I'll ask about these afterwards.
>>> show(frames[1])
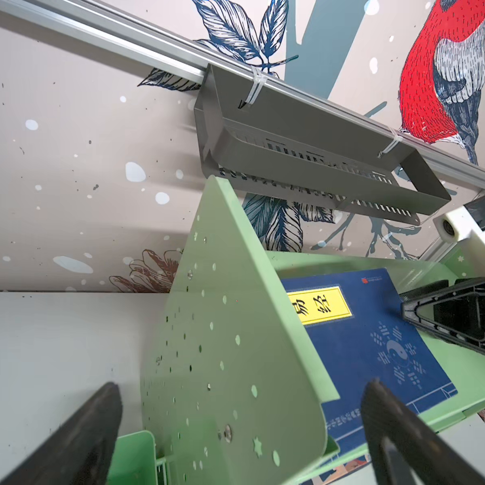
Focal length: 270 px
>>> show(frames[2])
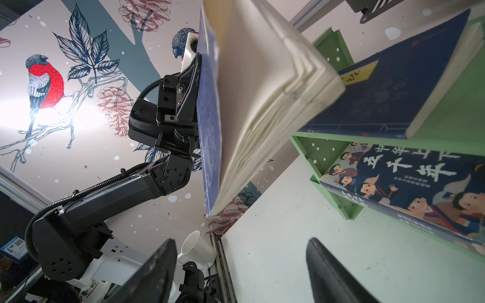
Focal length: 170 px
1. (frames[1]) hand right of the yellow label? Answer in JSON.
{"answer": false}
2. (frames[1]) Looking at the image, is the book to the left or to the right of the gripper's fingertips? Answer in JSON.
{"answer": "right"}
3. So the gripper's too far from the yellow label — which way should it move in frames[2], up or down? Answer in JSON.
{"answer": "up"}
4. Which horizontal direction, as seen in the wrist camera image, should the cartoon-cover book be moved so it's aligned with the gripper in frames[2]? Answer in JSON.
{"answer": "left"}
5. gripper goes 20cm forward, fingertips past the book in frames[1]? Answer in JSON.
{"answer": true}
